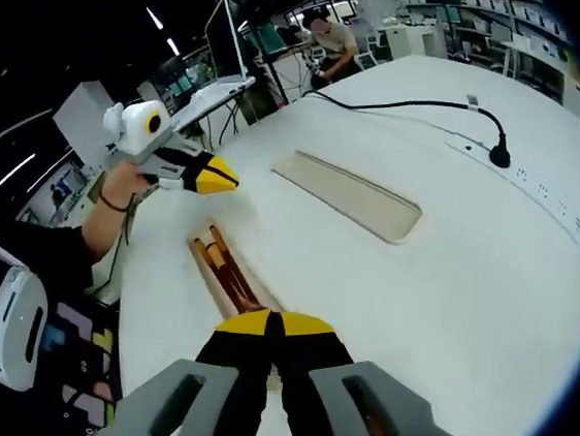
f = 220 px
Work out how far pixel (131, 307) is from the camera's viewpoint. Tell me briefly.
Maybe 199 millimetres.
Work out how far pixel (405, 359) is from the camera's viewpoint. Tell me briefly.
Maybe 96 millimetres.
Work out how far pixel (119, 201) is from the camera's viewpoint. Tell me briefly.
Maybe 264 millimetres.
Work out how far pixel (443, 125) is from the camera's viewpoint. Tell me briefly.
Maybe 217 millimetres.
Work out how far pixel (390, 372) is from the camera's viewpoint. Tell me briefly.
Maybe 94 millimetres.
